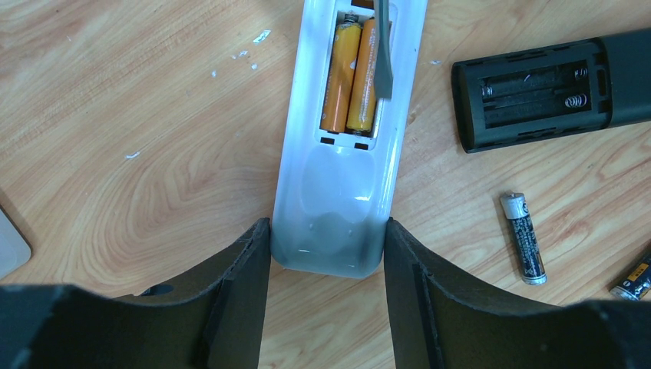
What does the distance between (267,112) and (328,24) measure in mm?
46

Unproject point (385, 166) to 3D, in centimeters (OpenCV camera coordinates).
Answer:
(2.2, -0.9, 13.6)

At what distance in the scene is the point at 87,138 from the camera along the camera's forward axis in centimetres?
14.8

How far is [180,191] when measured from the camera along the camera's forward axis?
5.94 inches

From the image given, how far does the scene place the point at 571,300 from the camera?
0.523 feet

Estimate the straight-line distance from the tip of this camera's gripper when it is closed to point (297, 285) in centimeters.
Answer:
3.2

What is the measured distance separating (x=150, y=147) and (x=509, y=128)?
158 mm

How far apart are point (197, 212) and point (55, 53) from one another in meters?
0.094

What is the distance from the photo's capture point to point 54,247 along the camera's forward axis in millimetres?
151

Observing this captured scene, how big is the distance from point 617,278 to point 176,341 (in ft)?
0.643

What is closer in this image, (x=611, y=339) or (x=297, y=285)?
(x=611, y=339)

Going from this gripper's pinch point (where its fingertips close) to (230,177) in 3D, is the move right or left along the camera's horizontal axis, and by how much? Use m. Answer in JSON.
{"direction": "left", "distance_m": 0.044}

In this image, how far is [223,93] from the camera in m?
0.148

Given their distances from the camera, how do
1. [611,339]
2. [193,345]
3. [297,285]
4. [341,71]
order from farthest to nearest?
[297,285], [341,71], [193,345], [611,339]

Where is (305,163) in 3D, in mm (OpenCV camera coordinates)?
(-10, -10, 135)

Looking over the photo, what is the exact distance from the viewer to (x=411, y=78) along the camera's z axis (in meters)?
0.133

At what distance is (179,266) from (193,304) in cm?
10.4

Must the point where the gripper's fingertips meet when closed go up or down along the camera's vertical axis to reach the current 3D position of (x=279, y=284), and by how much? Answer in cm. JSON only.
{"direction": "down", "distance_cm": 2.8}

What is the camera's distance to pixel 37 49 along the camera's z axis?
14.5 cm

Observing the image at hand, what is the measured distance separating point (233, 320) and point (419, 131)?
111 millimetres

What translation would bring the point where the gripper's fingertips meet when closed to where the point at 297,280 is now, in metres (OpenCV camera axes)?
(-0.014, 0.026, 0.006)

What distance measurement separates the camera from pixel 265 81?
148 mm

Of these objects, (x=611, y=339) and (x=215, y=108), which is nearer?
(x=611, y=339)

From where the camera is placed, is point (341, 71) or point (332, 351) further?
point (332, 351)

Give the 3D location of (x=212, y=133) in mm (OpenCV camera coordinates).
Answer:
(-54, -24, 149)

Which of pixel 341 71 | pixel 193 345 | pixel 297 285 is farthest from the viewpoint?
pixel 297 285

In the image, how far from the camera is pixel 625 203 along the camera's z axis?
0.157 metres
